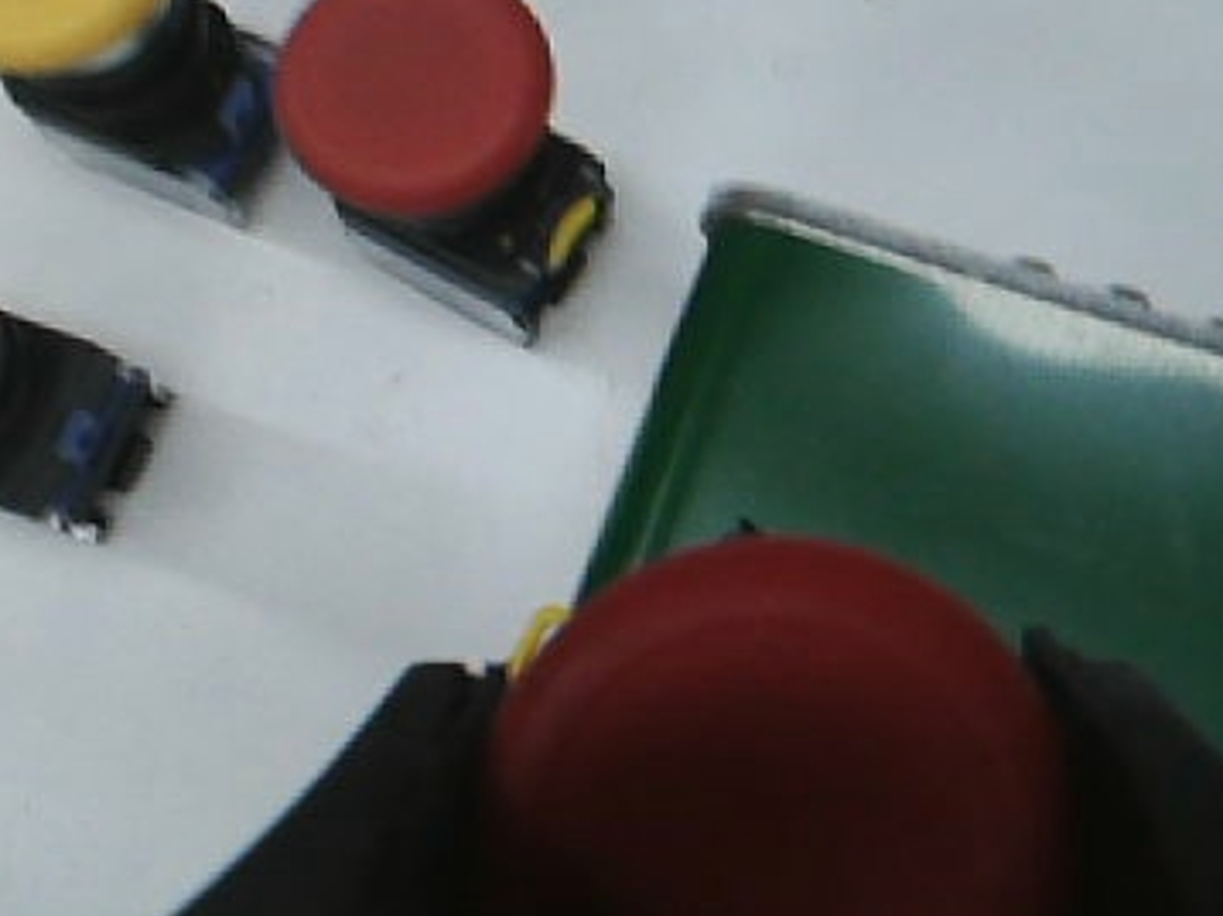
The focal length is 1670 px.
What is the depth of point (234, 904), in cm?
8.6
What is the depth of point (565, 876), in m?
0.105
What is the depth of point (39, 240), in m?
0.304
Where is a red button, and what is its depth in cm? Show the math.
Pixel: (418, 73)
Edges: (278, 90), (551, 90)
Apparent size = 551 - 278 = 273 px
Actual size ≈ 3.7 cm
Distance from the camera = focal length · actual size / apparent size = 1670 · 3.7 / 273 = 22.6 cm
